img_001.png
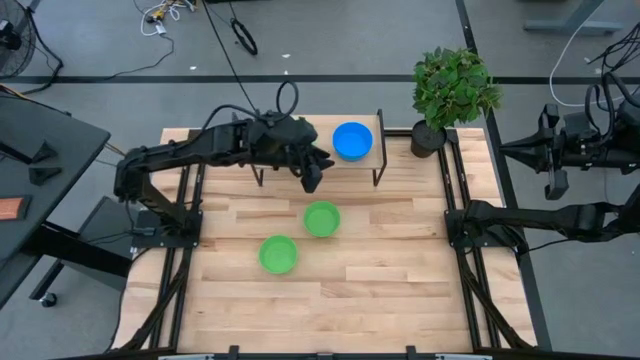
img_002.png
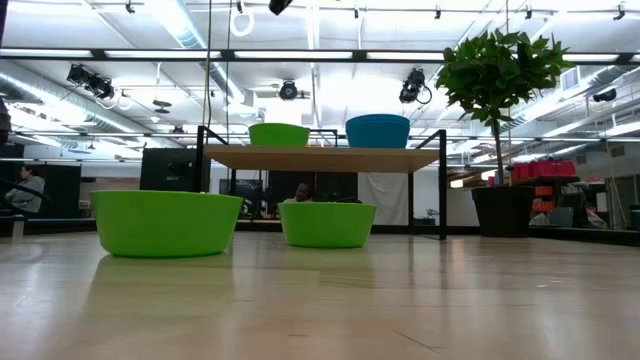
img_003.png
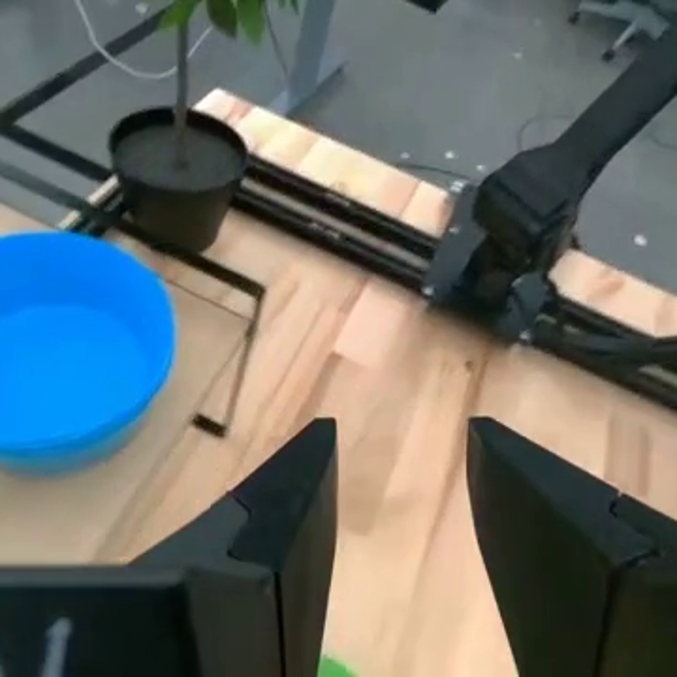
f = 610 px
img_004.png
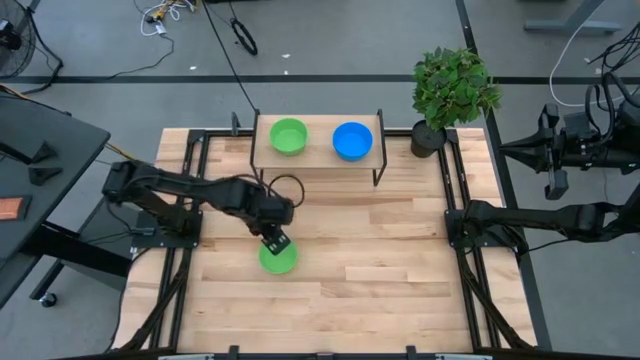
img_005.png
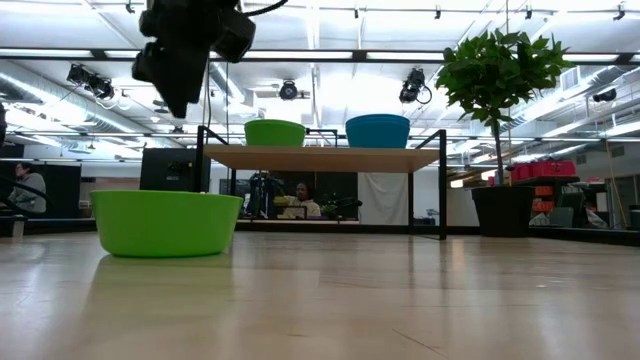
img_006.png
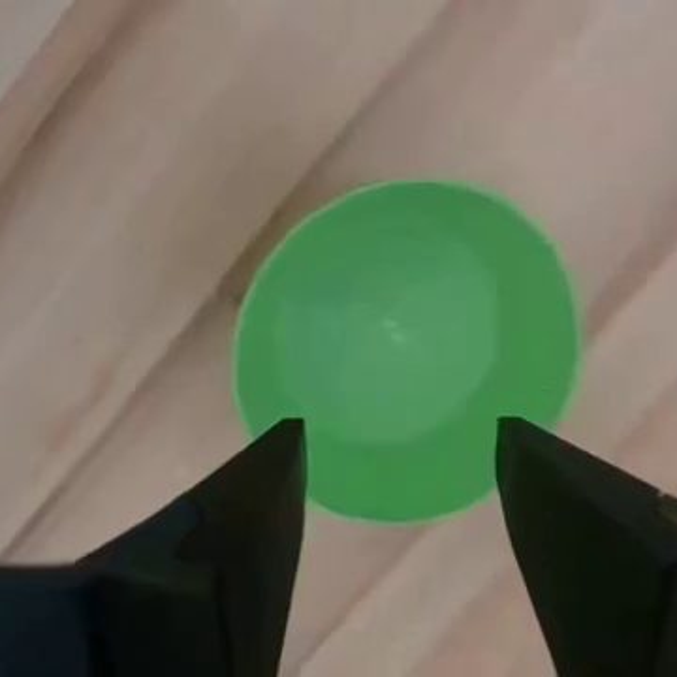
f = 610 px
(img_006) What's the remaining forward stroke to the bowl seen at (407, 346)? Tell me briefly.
130mm forward.
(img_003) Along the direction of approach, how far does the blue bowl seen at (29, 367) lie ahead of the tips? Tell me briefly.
190mm from the fingertips.
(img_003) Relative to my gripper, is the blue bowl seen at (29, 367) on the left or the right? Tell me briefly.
Looks like left.
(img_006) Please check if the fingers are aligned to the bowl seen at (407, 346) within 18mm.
no
